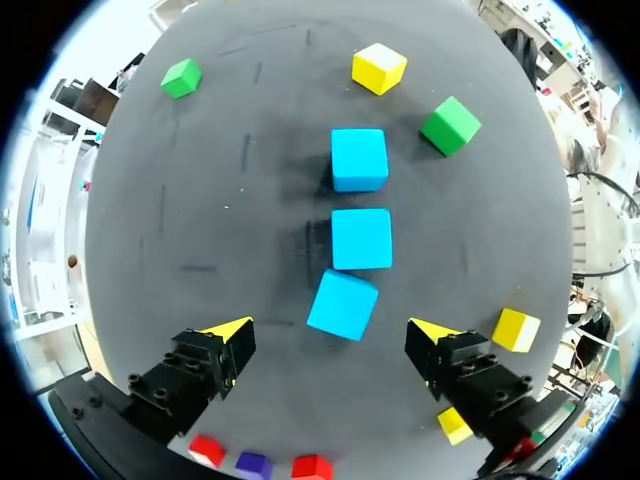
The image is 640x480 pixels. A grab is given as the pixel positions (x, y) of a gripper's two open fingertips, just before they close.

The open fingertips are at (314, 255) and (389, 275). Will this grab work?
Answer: Yes

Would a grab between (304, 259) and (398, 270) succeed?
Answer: Yes

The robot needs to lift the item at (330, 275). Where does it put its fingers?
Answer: [[307, 260], [394, 279]]

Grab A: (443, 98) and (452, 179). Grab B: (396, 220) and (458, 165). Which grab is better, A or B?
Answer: A

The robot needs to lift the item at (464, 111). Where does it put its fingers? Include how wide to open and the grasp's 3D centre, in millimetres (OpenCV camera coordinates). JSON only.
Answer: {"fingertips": [[420, 109], [469, 157]], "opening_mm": 53, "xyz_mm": [89, -86, 127]}

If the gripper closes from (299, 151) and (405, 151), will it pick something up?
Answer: Yes

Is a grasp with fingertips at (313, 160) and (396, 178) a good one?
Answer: Yes

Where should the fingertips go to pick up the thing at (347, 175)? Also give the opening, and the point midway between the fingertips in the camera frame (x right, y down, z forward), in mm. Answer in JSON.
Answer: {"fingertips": [[314, 167], [394, 167]], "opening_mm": 52, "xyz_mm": [17, -50, 128]}

